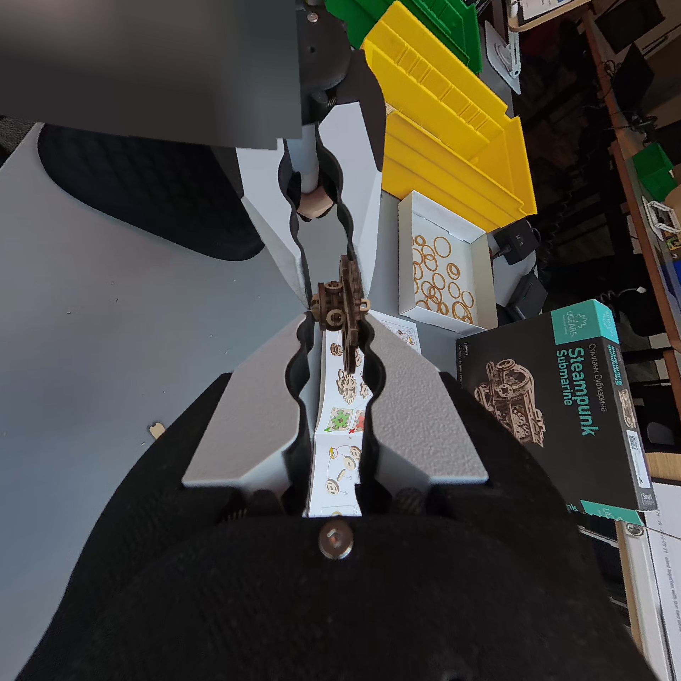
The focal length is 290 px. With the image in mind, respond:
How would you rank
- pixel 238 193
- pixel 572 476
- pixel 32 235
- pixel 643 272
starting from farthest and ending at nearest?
pixel 643 272 → pixel 572 476 → pixel 32 235 → pixel 238 193

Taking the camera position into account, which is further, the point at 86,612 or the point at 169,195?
the point at 169,195

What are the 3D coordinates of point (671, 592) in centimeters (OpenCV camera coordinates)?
(29.9, 22.8, 25.8)

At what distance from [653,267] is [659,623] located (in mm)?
1643

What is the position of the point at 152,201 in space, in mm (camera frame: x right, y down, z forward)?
(-162, -120, 246)

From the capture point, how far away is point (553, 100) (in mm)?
2350

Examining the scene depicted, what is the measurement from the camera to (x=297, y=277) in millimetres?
141

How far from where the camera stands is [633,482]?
0.232m

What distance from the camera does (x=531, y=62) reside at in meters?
3.303

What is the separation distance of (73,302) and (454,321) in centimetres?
40.4

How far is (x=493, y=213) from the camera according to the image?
17.64 inches

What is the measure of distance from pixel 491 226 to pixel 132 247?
0.503m

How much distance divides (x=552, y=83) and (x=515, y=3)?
406.7 centimetres

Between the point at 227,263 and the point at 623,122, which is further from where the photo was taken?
the point at 623,122

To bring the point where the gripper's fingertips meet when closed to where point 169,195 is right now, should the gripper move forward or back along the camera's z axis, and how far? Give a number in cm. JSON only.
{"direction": "forward", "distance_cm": 10.1}

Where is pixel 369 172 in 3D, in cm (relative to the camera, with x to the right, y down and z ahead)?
(1.5, -8.5, 14.5)

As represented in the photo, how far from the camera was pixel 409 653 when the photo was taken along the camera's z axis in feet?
0.127

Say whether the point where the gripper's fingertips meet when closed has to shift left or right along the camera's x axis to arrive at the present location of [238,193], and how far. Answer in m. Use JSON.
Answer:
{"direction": "left", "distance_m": 0.049}

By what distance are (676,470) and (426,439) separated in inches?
15.57

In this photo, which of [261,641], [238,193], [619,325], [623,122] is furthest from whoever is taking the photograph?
[619,325]

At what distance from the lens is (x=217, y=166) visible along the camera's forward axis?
0.284m

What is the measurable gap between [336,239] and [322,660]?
0.368 metres

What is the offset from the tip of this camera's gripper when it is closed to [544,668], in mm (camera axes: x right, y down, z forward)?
(29, 56, -116)

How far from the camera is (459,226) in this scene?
1.561 ft

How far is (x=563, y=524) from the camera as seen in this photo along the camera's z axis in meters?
0.056

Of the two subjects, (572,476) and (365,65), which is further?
(572,476)

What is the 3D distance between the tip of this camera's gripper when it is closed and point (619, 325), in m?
4.168
